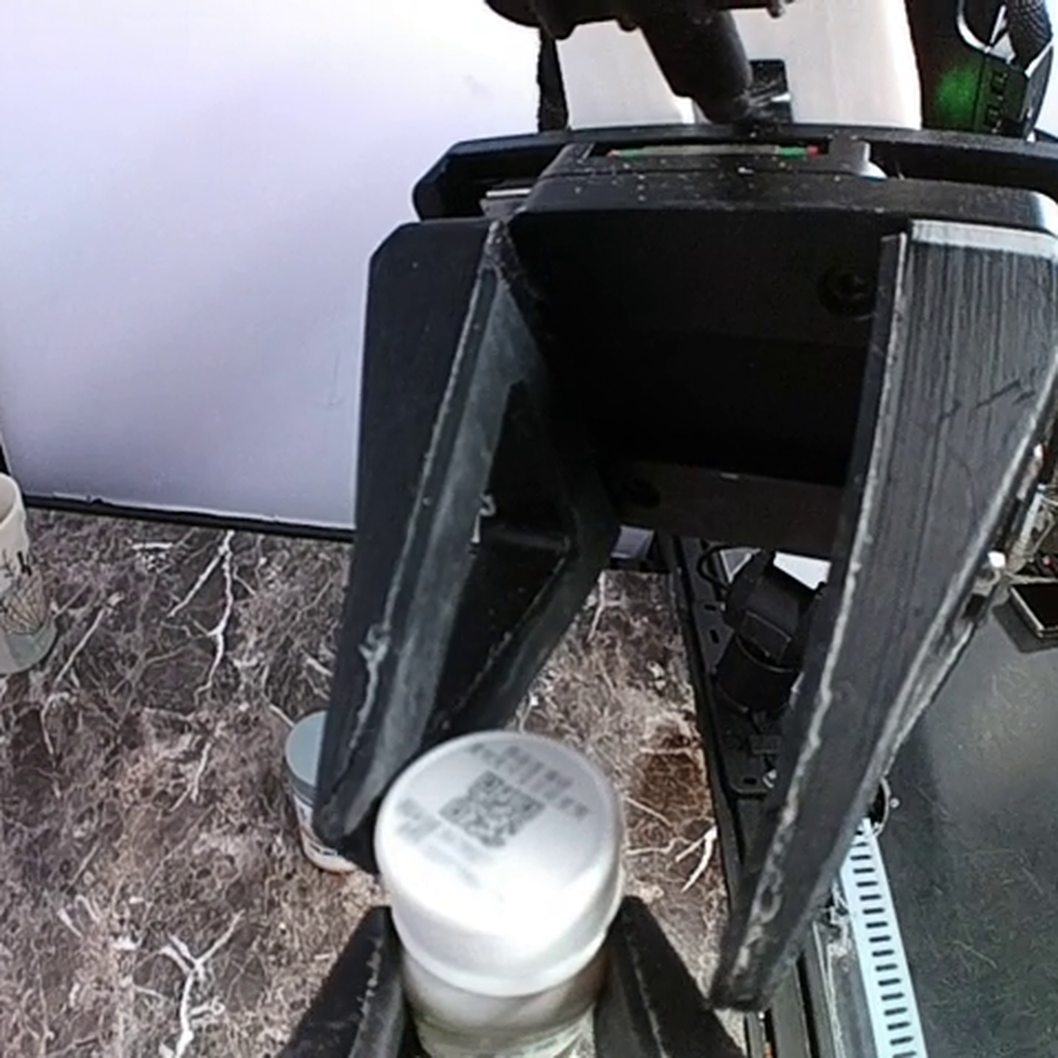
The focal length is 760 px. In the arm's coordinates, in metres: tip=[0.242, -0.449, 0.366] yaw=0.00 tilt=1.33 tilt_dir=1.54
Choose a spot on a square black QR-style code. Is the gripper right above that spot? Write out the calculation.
Square black QR-style code: at (494, 810)
Going straight down, the gripper lands at: (506, 933)
Gap right in the image: about -0.004 m
Gap up in the image: about 0.002 m
Image right, in the arm's axes = (cos(yaw), sin(yaw)) = (cos(0.00), sin(0.00)) = (1.000, 0.000)
Image up, in the arm's axes = (-sin(yaw), cos(yaw)) = (0.000, 1.000)
Move = gap right * image right + gap up * image up = -0.004 * (1.000, 0.000) + 0.002 * (0.000, 1.000) = (-0.004, 0.002) m
New position = tip + move = (0.242, -0.449) + (-0.004, 0.002) = (0.238, -0.447) m
Length of the move = sqrt((-0.004)^2 + 0.002^2) = 0.004 m
Lined up (within 0.02 m)? 0.004 < 0.02, so yes
